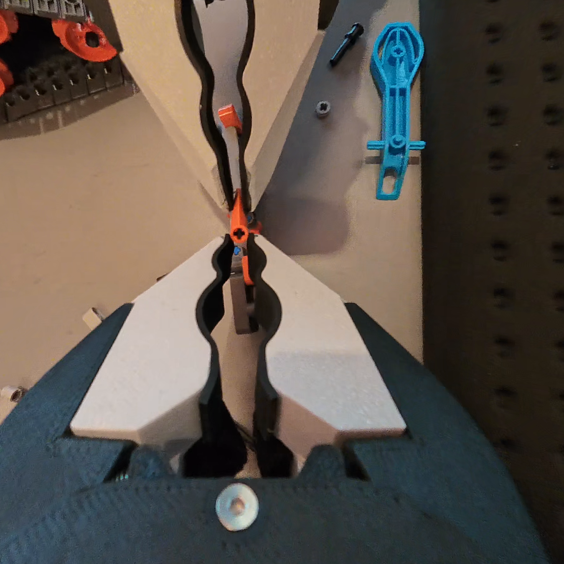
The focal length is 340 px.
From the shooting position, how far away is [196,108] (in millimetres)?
105

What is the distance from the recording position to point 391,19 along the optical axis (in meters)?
0.200

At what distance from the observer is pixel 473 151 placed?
0.565 feet

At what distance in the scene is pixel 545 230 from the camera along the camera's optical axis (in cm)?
16.8

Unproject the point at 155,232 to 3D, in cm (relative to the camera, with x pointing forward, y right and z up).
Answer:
(19.4, -7.8, 3.0)

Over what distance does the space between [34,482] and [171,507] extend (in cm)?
2.5

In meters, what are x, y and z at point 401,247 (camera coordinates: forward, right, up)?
(0.190, 0.061, 0.019)

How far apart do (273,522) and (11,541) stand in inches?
1.42

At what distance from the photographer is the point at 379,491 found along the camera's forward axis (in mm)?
54

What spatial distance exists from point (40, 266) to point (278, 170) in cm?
15.9

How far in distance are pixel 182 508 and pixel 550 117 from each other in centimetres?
21.5

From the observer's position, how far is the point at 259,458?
180mm

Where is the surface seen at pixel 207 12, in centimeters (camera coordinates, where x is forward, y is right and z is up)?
(20.5, -4.9, 17.2)

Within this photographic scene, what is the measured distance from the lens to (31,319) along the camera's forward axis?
191 mm

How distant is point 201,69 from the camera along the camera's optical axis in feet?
0.326

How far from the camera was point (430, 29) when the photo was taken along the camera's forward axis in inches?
7.41

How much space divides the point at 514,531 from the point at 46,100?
0.928ft
